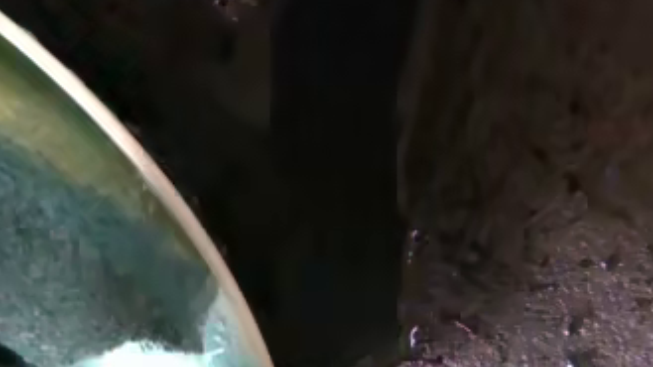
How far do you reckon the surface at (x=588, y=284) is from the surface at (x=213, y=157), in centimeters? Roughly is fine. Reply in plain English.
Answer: It's about 6cm.
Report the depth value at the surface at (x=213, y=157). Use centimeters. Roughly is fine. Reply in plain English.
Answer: The camera is 9cm from the surface at (x=213, y=157).
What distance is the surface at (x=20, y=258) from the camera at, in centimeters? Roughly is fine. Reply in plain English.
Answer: 9cm or so.
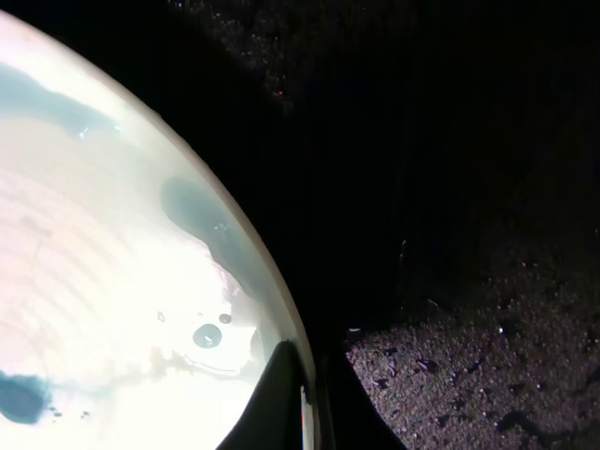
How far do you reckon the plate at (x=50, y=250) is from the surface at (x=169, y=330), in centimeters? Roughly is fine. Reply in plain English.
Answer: It's about 3cm.
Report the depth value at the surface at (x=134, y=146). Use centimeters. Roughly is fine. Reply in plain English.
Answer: The camera is 9cm from the surface at (x=134, y=146).
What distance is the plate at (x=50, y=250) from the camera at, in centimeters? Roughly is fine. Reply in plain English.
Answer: 10cm or so.
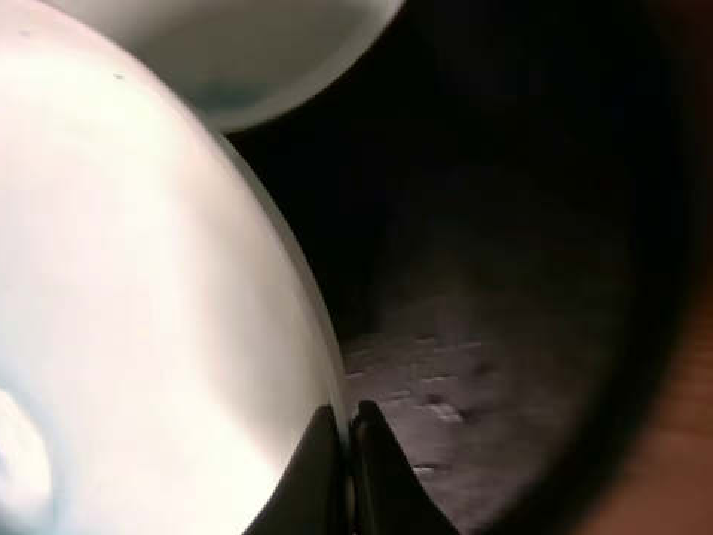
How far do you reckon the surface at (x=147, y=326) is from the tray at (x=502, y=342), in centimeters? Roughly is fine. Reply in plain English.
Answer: It's about 14cm.
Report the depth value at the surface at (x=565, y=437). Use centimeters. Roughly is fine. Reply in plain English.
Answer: The camera is 19cm from the surface at (x=565, y=437).
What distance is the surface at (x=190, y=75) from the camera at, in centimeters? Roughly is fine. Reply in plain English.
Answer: 19cm or so.
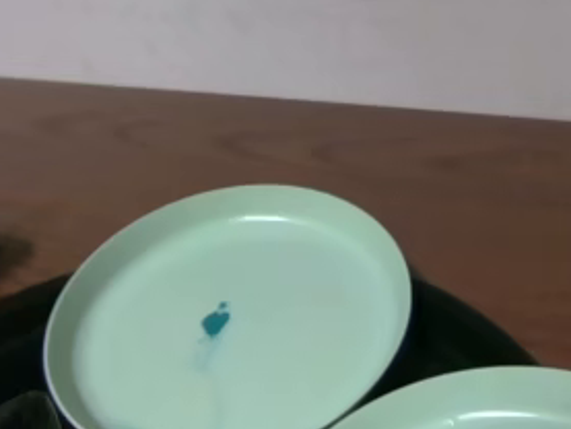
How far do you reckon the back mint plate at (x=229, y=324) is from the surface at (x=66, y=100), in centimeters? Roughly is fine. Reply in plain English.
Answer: It's about 45cm.
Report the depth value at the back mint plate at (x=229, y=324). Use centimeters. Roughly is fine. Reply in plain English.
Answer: The camera is 36cm from the back mint plate at (x=229, y=324).
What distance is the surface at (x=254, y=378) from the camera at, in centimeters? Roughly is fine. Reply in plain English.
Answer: 33cm or so.
